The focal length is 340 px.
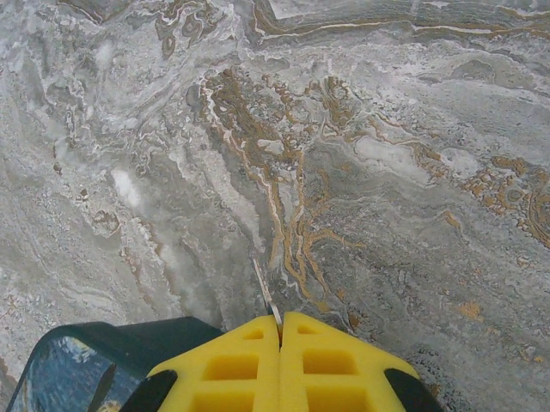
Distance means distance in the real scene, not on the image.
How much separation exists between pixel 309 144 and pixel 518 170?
3.78 inches

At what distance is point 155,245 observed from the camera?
19.4cm

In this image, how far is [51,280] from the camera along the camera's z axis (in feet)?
0.695

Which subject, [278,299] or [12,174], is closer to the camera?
[278,299]

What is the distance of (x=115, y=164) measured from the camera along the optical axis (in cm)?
21.8

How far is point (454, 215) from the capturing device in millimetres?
149

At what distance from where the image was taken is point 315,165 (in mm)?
175

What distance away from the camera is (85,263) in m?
0.207

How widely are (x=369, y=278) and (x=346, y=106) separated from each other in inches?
3.53

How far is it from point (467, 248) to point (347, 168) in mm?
65

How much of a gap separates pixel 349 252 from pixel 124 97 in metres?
0.183

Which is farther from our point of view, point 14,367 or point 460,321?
point 14,367

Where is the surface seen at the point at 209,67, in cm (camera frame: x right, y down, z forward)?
(-4.2, -8.8, 21.2)

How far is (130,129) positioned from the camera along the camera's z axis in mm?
221

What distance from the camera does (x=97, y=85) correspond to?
0.788 feet

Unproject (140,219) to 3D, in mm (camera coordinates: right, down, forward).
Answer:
(-82, 8, 201)

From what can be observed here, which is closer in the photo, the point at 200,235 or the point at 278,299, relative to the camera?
the point at 278,299

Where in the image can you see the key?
(265, 296)
